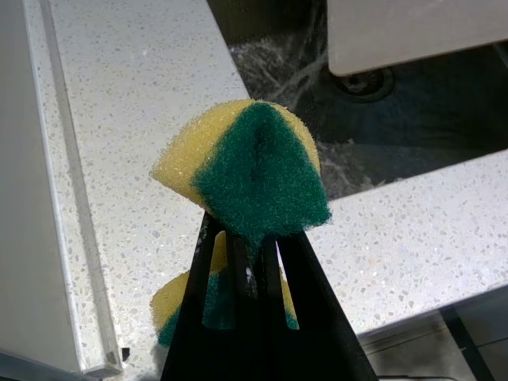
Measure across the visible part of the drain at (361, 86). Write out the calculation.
Physical size: about 8.8 cm
Edge pixels: (340, 90), (393, 82)
Size in pixels = sqrt((393 - 340)^2 + (90 - 82)^2) = 54 px
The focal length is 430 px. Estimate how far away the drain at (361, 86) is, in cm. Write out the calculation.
Depth = focal length * physical size / size in pixels = 430 * 8.8 / 54 = 70.1 cm
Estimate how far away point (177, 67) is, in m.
0.405
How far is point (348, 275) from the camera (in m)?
0.302
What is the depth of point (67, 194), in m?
0.332
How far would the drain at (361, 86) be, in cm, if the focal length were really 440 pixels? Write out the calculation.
Depth = focal length * physical size / size in pixels = 440 * 8.8 / 54 = 71.7 cm
